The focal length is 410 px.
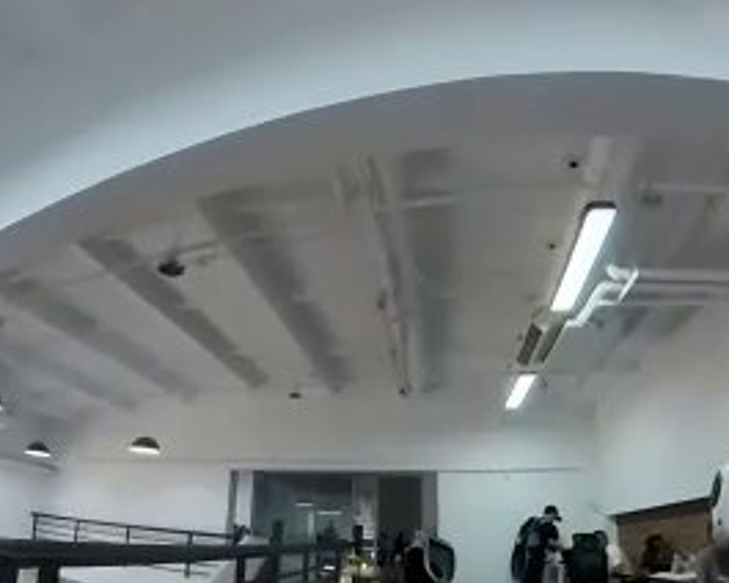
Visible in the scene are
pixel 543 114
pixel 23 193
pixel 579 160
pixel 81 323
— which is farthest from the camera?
pixel 81 323

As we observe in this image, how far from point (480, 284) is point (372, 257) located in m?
1.134

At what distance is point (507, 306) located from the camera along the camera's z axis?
4735 millimetres

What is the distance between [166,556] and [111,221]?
134.3 centimetres

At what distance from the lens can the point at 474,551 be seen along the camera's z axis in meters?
5.501

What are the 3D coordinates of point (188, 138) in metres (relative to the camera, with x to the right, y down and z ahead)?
(-0.507, -0.490, 1.235)

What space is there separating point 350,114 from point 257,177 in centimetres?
36.3

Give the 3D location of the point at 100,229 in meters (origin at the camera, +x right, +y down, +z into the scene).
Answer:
(-0.968, -0.289, 1.429)

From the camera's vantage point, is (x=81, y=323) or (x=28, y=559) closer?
(x=28, y=559)

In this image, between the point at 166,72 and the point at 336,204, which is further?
the point at 336,204

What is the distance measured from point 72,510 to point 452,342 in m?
7.110

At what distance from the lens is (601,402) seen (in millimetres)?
6198

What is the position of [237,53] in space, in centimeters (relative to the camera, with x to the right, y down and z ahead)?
(-42.0, -91.0, 151.7)

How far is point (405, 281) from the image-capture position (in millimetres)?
4193

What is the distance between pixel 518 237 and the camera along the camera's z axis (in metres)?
3.776

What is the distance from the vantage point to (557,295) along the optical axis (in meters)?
3.357

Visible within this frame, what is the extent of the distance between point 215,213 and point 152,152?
7.496ft

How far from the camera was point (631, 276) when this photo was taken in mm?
2934

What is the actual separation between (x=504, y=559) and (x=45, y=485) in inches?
321.78

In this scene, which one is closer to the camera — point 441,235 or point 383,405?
point 441,235

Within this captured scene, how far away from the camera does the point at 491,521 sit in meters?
5.749

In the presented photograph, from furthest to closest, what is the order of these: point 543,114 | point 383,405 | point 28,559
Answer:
point 383,405
point 543,114
point 28,559

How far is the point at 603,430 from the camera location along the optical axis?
6.016 metres
